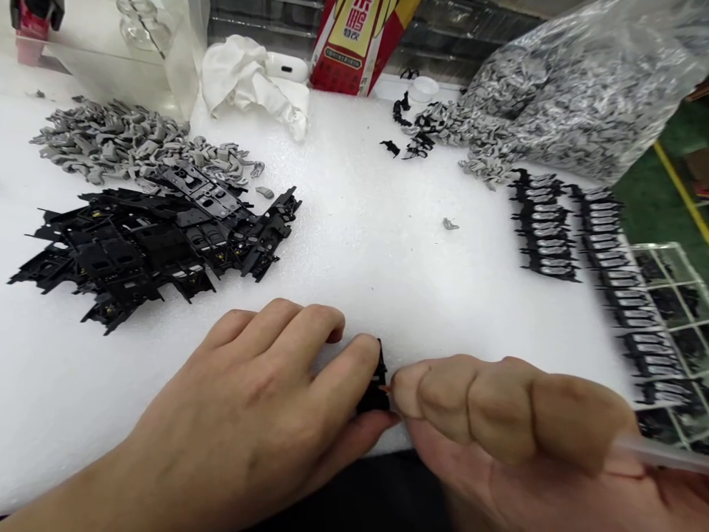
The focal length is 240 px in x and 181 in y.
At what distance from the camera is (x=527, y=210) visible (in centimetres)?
26.4

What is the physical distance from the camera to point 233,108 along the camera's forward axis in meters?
0.176

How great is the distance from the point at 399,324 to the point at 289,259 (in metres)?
0.106

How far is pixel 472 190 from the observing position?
255 mm

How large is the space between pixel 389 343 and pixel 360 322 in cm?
2.8

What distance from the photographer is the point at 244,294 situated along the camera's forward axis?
0.151 metres

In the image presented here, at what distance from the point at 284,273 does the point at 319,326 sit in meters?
0.068

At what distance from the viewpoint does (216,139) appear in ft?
0.552

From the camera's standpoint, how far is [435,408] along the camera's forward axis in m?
0.123

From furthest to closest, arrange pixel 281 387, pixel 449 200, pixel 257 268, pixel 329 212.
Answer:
pixel 449 200 > pixel 329 212 > pixel 257 268 > pixel 281 387

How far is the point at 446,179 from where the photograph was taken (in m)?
0.246

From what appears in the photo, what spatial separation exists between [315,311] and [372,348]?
1.71 inches

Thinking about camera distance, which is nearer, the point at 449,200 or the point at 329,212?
the point at 329,212

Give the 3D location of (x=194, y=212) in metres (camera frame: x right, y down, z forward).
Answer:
(-0.097, -0.043, 0.126)

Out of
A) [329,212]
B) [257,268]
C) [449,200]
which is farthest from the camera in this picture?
[449,200]

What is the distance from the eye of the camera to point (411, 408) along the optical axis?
13.5cm

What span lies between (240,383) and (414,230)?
0.627 ft

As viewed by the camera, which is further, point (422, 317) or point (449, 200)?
point (449, 200)

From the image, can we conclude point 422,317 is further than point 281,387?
Yes

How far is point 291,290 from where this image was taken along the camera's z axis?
0.164 m

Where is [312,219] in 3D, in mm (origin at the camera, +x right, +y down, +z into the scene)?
(-34, -49, 184)

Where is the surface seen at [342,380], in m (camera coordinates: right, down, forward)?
(-0.006, 0.070, 0.110)

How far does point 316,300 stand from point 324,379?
0.237ft
